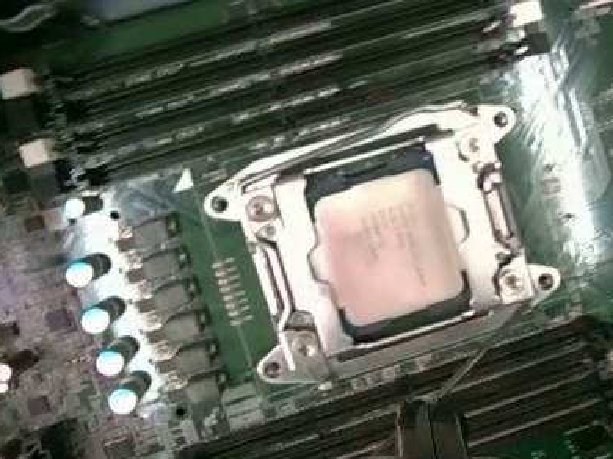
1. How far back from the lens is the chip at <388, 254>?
Approximately 7.7 in.
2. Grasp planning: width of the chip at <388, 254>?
It's about 1.7 in across.
